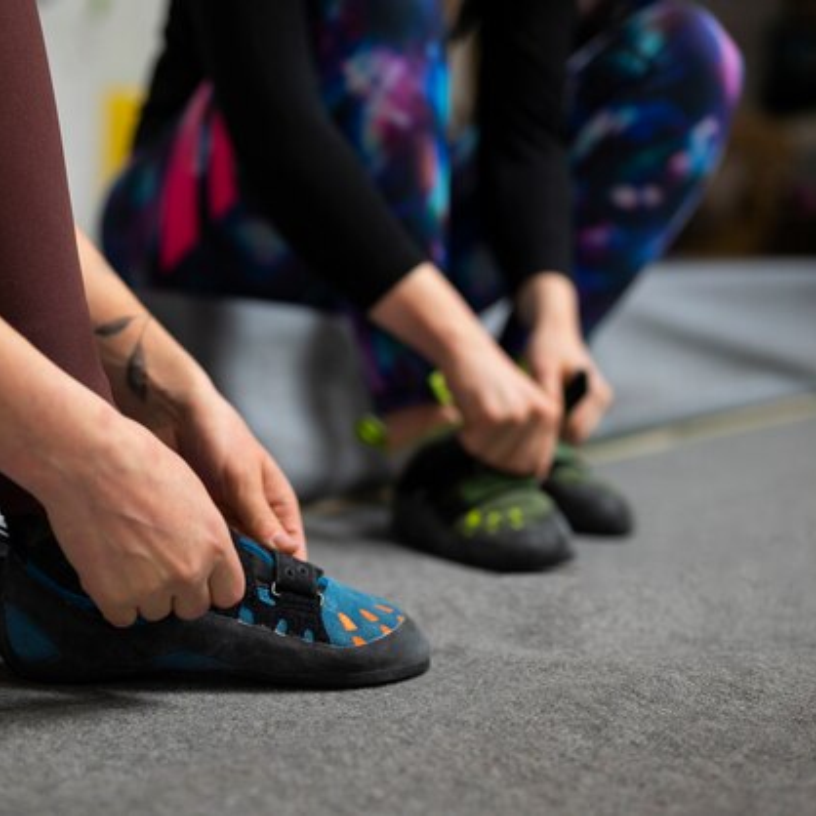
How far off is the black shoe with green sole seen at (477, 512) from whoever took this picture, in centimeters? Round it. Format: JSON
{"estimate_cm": 130}
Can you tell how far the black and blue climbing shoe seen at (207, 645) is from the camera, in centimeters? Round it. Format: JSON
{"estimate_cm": 98}
